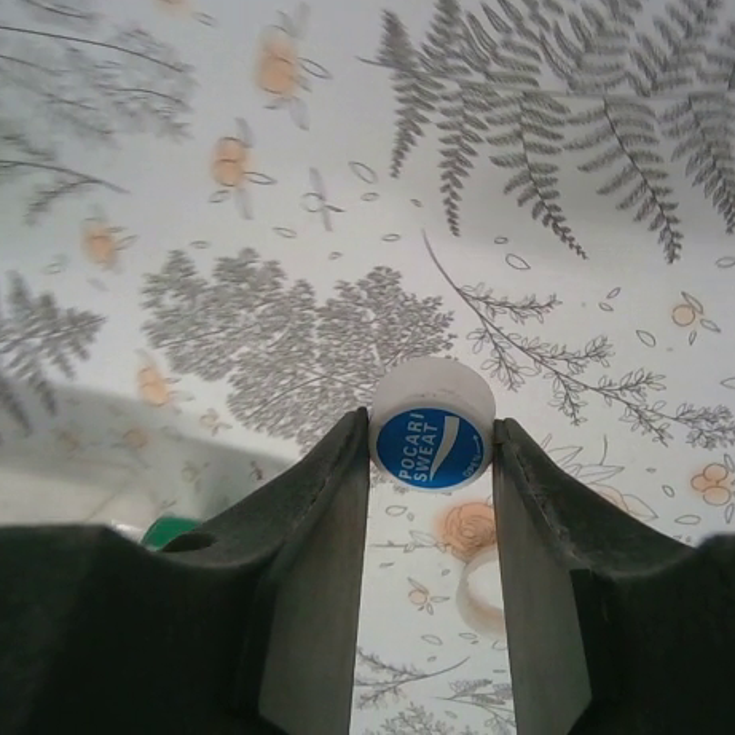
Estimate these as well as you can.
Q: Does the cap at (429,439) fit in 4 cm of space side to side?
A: yep
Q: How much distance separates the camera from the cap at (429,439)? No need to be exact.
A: It's 14 cm away.
